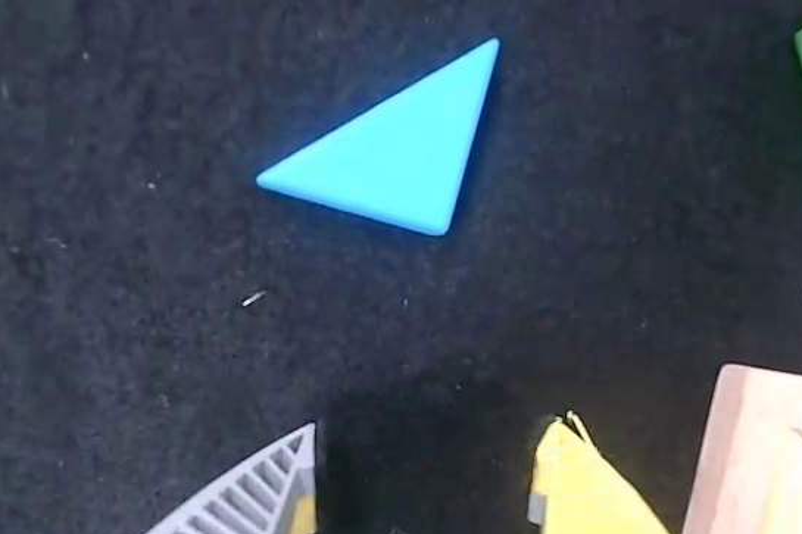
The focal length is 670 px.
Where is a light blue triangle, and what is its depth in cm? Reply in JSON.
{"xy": [396, 147], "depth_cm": 11.7}
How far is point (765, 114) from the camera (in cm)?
12.2
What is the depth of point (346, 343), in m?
0.124
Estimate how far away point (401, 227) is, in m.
0.122
